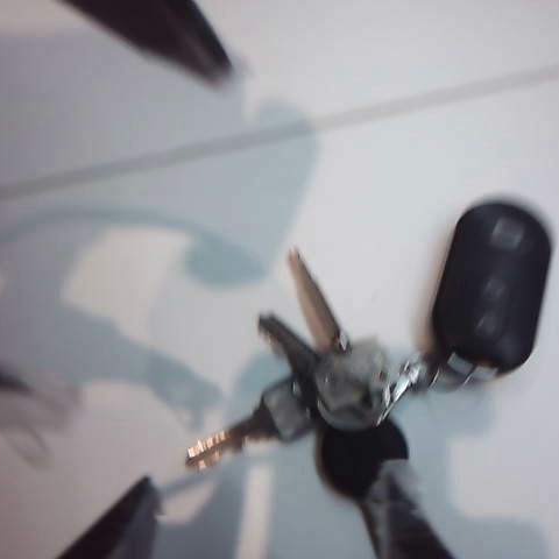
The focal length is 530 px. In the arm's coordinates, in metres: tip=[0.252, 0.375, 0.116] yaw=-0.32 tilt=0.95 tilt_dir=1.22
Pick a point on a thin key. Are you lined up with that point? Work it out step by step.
Thin key: at (281, 418)
Where the gripper would land if it went straight down: (284, 492)
Gap right in the image ≈ -0.002 m
Gap up in the image ≈ 0.023 m
Image right, in the arm's axes = (cos(yaw), sin(yaw)) = (cos(-0.32), sin(-0.32)) = (0.949, -0.315)
Image up, in the arm's axes = (-sin(yaw), cos(yaw)) = (0.315, 0.949)
Move = gap right · image right + gap up · image up = -0.002 · (0.949, -0.315) + 0.023 · (0.315, 0.949) = (0.005, 0.022) m
New position = tip + move = (0.252, 0.375) + (0.005, 0.022) = (0.257, 0.397) m
Length of the move = √(0.005² + 0.022²) = 0.023 m
Lined up (within 0.02 m)? 0.023 ≥ 0.02, so no
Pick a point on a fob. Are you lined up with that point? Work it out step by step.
Fob: at (490, 294)
Where the gripper would land if it went straight down: (284, 492)
Gap right in the image ≈ 0.067 m
Gap up in the image ≈ 0.063 m
Image right, in the arm's axes = (cos(yaw), sin(yaw)) = (cos(-0.32), sin(-0.32)) = (0.949, -0.315)
Image up, in the arm's axes = (-sin(yaw), cos(yaw)) = (0.315, 0.949)
Move = gap right · image right + gap up · image up = 0.067 · (0.949, -0.315) + 0.063 · (0.315, 0.949) = (0.083, 0.039) m
New position = tip + move = (0.252, 0.375) + (0.083, 0.039) = (0.335, 0.414) m
Length of the move = √(0.083² + 0.039²) = 0.092 m
Lined up (within 0.02 m)? 0.092 ≥ 0.02, so no
